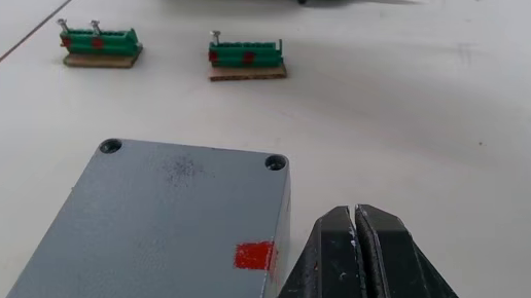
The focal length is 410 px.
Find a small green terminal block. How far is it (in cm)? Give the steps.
Pixel: (93, 47)
Endpoints: (62, 42), (141, 44)
Apparent size = sqrt((141 - 62)**2 + (44 - 42)**2) = 79 px
Real size ~ 4.9 cm
Distance from the camera = focal length * real size / apparent size = 410 * 4.9 / 79 = 25.4 cm
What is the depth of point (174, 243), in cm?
12.4
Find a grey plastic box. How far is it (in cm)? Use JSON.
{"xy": [143, 295], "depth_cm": 11.3}
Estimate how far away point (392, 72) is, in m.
0.28
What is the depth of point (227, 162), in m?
0.14
